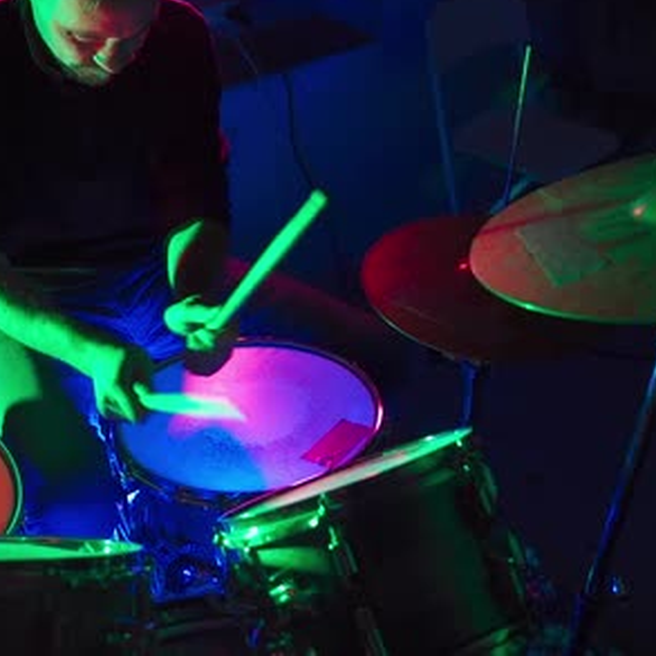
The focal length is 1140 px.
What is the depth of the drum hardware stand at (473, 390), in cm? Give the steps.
Edge pixels: (475, 362), (465, 426)
True size ≈ 14.3 cm
Size in pixels = sqrt((475 - 465)^2 + (426 - 362)^2) = 65 px
Distance from the camera = focal length * true size / size in pixels = 1140 * 14.3 / 65 = 250.8 cm
